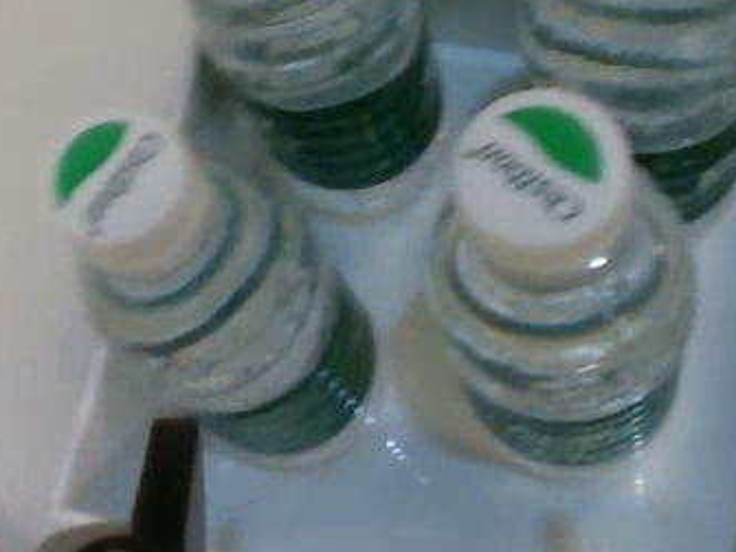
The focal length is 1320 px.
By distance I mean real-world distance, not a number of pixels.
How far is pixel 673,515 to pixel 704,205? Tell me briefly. 0.094 m or so.
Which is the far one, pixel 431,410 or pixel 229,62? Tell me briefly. Pixel 431,410, I'd say.
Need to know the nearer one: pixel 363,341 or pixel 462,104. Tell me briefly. Looks like pixel 363,341.
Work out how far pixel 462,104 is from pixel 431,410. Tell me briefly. Looks like 0.106 m.
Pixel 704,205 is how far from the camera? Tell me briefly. 0.386 m or so.
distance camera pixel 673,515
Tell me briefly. 0.410 m from the camera.
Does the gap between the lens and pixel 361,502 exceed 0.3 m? yes
